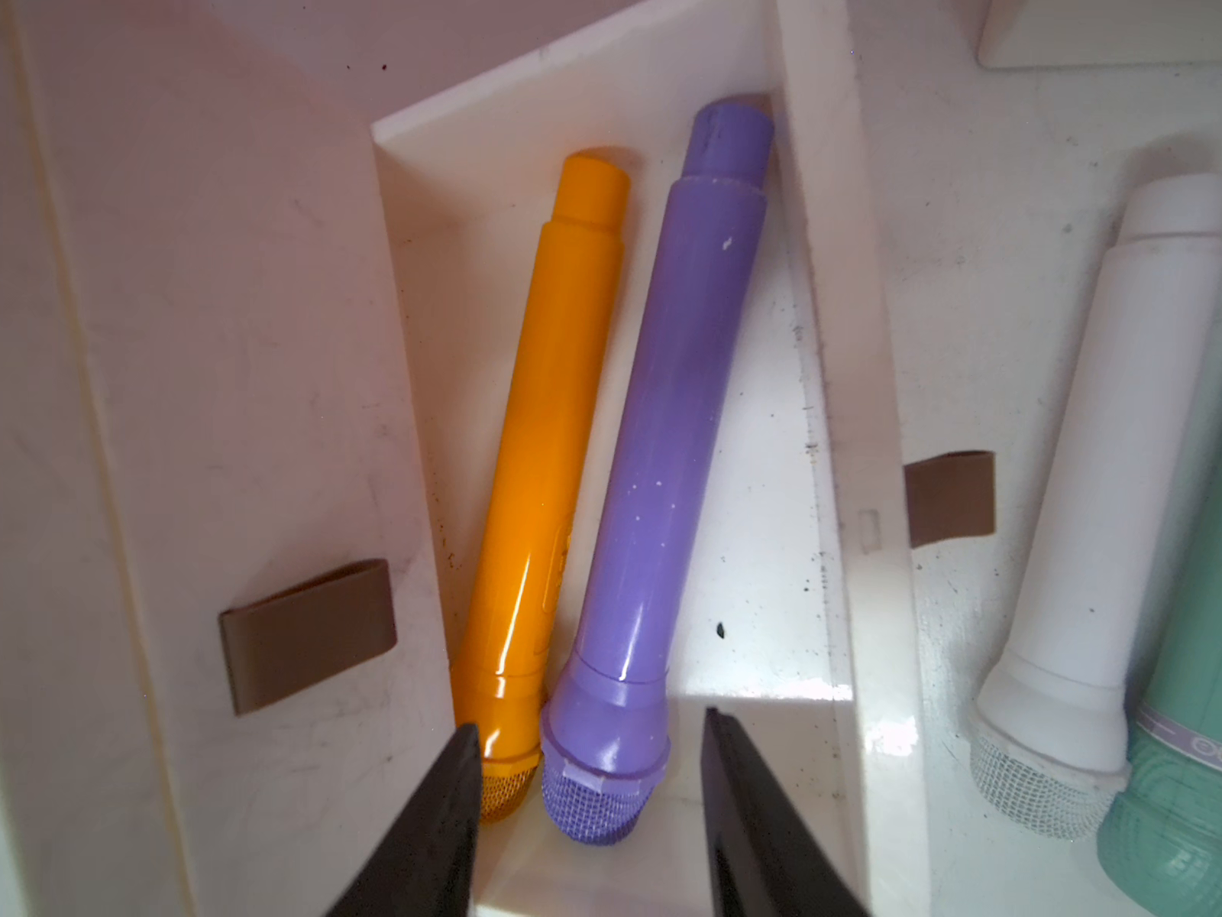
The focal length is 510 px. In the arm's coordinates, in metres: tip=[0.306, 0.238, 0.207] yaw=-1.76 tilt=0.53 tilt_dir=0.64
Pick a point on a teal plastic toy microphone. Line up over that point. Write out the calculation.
Teal plastic toy microphone: pixel (1191, 832)
Where the gripper would land: (739, 519)
Offset right in the picture ≈ 0.167 m
Offset up in the picture ≈ -0.083 m
Picture right, in the arm's axes = (cos(yaw), sin(yaw)) = (cos(-1.76), sin(-1.76)) = (-0.188, -0.982)
Picture up, in the arm's axes = (-sin(yaw), cos(yaw)) = (0.982, -0.188)
Move = offset right * picture right + offset up * picture up = 0.167 * (-0.188, -0.982) + (-0.083) * (0.982, -0.188) = (-0.113, -0.148) m
Goal = tip + move = (0.306, 0.238) + (-0.113, -0.148) = (0.193, 0.090) m
Distance to move = sqrt((-0.113)^2 + (-0.148)^2) = 0.186 m
Lined up already (within 0.02 m)? 0.186 >= 0.02, so no
